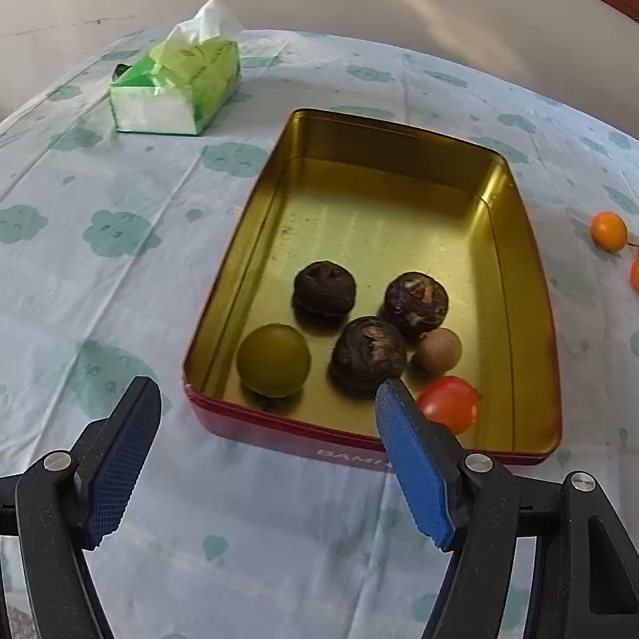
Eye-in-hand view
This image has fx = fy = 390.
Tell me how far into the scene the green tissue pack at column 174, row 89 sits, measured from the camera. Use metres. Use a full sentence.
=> Along the camera's viewing axis, the green tissue pack at column 174, row 89 is 0.311 metres out.
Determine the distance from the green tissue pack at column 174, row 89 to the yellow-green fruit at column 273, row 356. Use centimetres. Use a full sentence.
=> The segment joining the green tissue pack at column 174, row 89 and the yellow-green fruit at column 273, row 356 has a length of 25.8 centimetres.
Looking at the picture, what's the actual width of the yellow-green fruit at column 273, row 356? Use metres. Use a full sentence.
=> The real width of the yellow-green fruit at column 273, row 356 is roughly 0.035 metres.
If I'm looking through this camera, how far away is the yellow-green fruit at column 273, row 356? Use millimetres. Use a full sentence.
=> The yellow-green fruit at column 273, row 356 has a depth from the camera of 179 millimetres.
